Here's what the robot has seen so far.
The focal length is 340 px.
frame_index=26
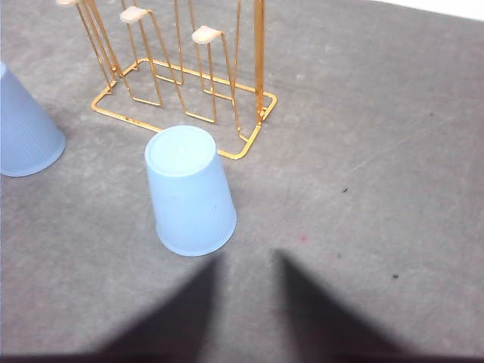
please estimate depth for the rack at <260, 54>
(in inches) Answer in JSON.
{"value_in": 14.1}

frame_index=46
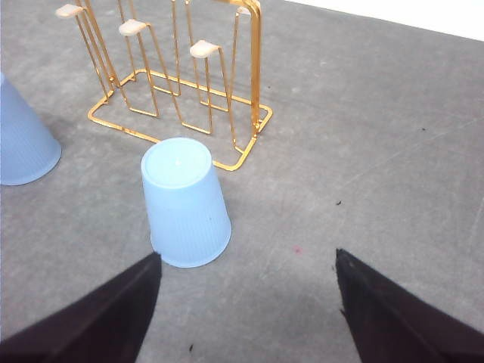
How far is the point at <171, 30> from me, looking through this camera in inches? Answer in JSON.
{"value_in": 24.3}

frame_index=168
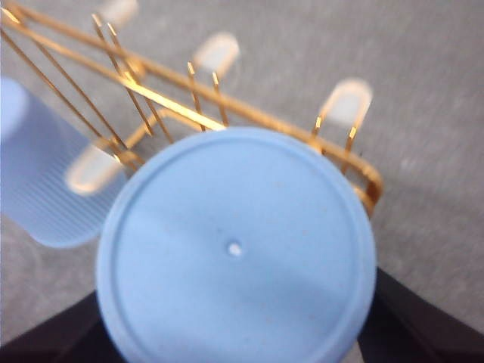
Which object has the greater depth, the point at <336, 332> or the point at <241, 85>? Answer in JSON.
{"value": "point at <241, 85>"}

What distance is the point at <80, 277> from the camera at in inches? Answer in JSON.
{"value_in": 11.3}

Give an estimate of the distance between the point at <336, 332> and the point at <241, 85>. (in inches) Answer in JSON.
{"value_in": 12.7}

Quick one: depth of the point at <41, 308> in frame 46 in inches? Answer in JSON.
{"value_in": 12.1}

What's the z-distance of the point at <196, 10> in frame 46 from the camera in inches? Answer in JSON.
{"value_in": 26.2}

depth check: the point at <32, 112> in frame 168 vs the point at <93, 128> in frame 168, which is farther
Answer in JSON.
{"value": "point at <93, 128> in frame 168"}

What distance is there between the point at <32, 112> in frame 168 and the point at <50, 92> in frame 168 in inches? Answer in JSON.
{"value_in": 9.2}

